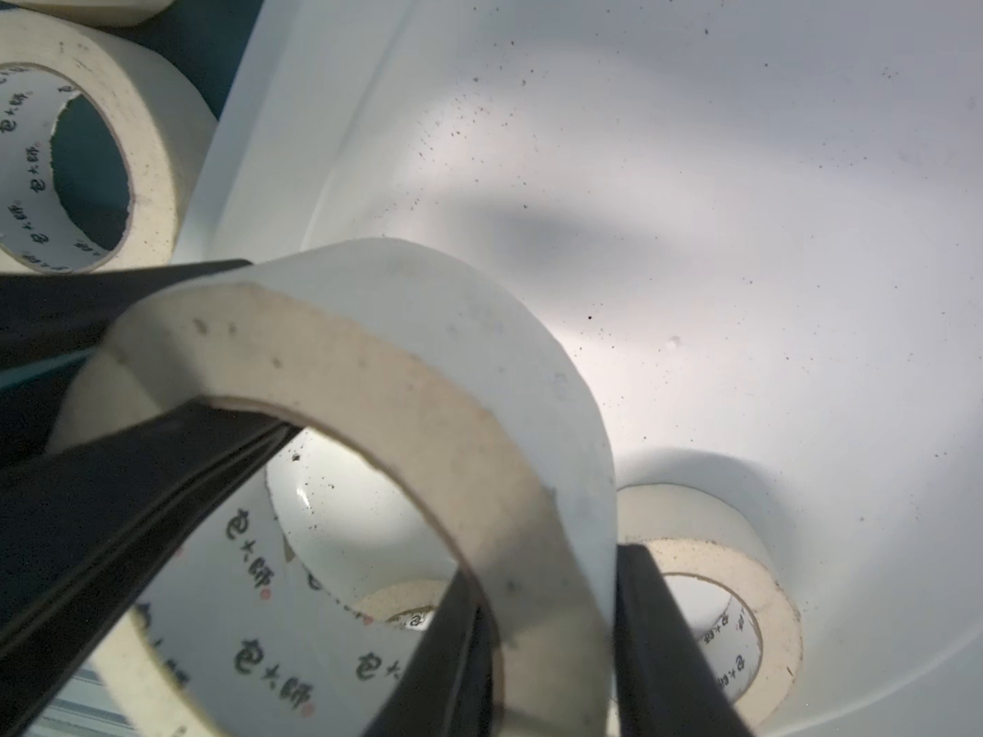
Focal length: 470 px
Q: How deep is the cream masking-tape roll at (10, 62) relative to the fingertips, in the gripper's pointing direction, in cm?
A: Around 14.4 cm forward.
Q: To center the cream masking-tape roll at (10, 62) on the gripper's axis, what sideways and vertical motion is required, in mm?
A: It's 211 mm left and 92 mm up in the gripper's frame.
